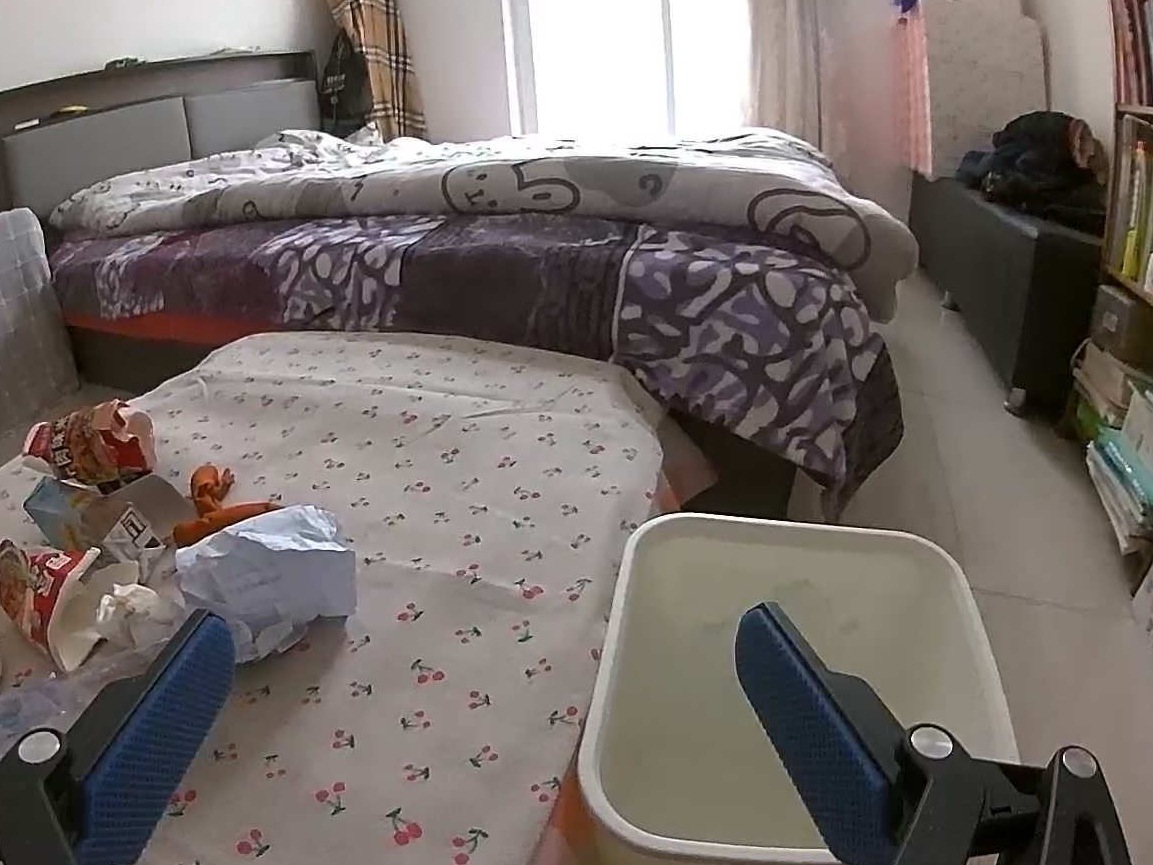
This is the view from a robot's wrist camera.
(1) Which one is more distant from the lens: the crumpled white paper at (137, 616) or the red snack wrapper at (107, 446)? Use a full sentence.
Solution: When the crumpled white paper at (137, 616) and the red snack wrapper at (107, 446) are compared by camera distance, the farther is the red snack wrapper.
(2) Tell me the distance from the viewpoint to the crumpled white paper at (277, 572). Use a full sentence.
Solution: The crumpled white paper at (277, 572) has a depth from the camera of 11.2 inches.
